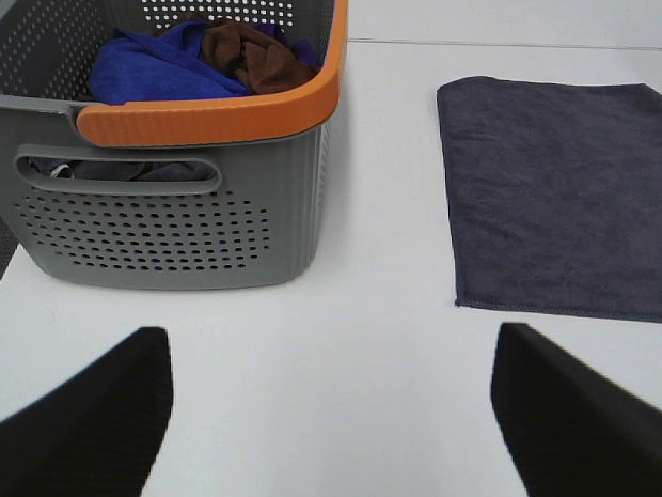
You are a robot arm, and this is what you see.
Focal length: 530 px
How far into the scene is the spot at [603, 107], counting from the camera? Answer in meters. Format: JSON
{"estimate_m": 0.617}

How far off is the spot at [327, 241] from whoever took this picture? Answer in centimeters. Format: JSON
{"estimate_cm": 47.2}

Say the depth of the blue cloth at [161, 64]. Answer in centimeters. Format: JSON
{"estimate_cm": 52.2}

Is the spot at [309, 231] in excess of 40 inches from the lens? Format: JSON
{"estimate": false}

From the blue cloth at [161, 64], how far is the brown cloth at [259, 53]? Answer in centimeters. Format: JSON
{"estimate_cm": 9.8}

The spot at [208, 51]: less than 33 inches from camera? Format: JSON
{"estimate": true}

